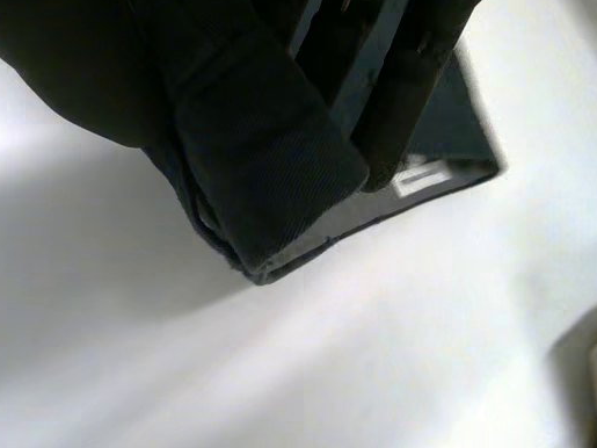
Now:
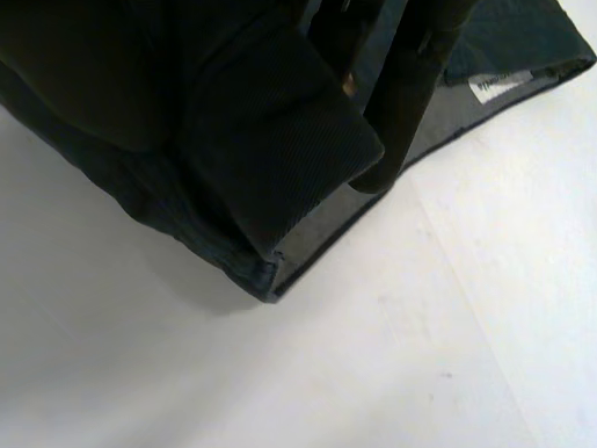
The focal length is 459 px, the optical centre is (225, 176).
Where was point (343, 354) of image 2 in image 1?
[293, 327]
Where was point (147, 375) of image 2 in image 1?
[159, 342]
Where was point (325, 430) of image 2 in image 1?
[279, 377]
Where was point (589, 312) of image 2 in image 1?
[492, 293]
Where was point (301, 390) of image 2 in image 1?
[263, 351]
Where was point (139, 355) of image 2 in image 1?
[153, 330]
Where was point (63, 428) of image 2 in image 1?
[107, 375]
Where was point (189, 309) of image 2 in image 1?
[185, 299]
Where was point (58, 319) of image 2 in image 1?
[101, 308]
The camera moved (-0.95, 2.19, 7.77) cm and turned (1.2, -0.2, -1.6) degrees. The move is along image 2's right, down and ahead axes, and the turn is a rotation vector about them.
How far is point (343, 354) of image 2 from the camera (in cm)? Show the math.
Same point in image 1: (293, 327)
Lens distortion: small
With the camera's turn undone = (293, 327) rotated by (-1.2, 0.2, 1.6) degrees = (291, 340)
Disparity in x = 291 - 343 = -52 px
Pixels from centre = 291 - 225 = 66 px
Depth = (focal length * move right - pixels from centre * move ahead) / disparity = (459 * (-0.95) - 66 * 7.77) / (-52) = (-436.05 - 512.82) / (-52) = -948.87 / (-52) = 18.2 cm
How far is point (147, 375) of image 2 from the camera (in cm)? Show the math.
Same point in image 1: (159, 342)
Lens distortion: small
With the camera's turn undone = (159, 342) rotated by (-1.2, 0.2, 1.6) degrees = (155, 351)
Disparity in y = 351 - 375 = -24 px
Pixels from centre = 351 - 176 = 175 px
Depth = (focal length * move down - pixels from centre * move ahead) / disparity = (459 * 2.19 - 175 * 7.77) / (-24) = (1005.21 - 1359.75) / (-24) = -354.54 / (-24) = 14.8 cm
